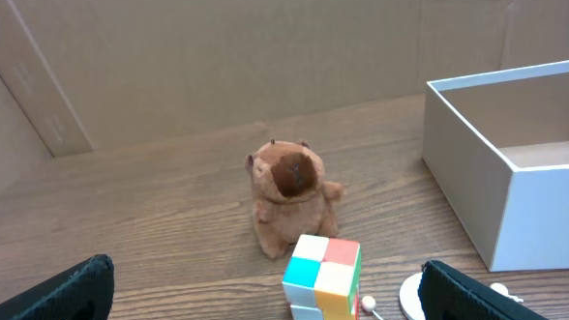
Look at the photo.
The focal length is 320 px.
Q: After a quarter turn clockwise of the image, which of the brown plush animal or the multicolour cube at 322,272 lies closer to the left edge?
A: the multicolour cube
Q: Going from the top of the image toward the bottom, which do you get to later: the brown plush animal or the multicolour cube at 322,272?
A: the multicolour cube
